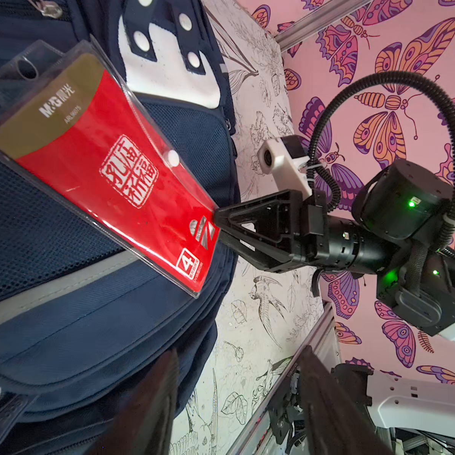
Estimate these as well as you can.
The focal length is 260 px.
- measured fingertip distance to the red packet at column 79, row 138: 14.9 cm
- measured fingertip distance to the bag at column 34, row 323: 12.1 cm
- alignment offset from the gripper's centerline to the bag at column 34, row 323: 11.1 cm to the left / 2.2 cm down
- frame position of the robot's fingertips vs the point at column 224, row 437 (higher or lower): higher
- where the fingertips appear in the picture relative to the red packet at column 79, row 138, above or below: below
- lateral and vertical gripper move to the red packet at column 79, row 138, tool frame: 9.3 cm to the left / 6.1 cm up
